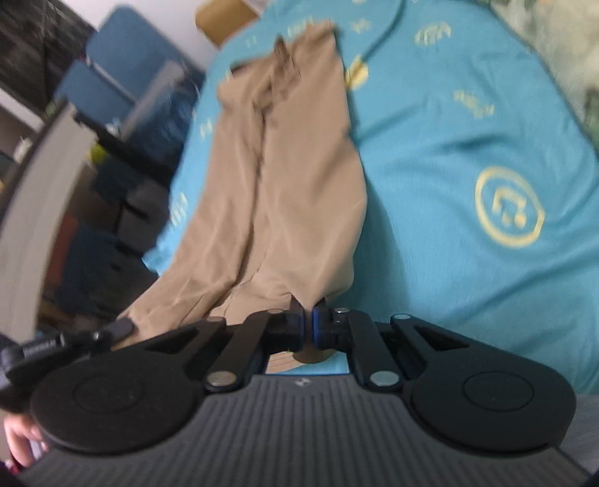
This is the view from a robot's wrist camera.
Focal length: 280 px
depth to point (277, 19) (centimeters) = 69.4
depth to point (186, 432) (centimeters) = 3.7
depth to point (418, 111) (centimeters) = 29.2
depth to point (196, 56) (centimeters) = 112.0
depth to point (152, 58) (centimeters) = 102.8
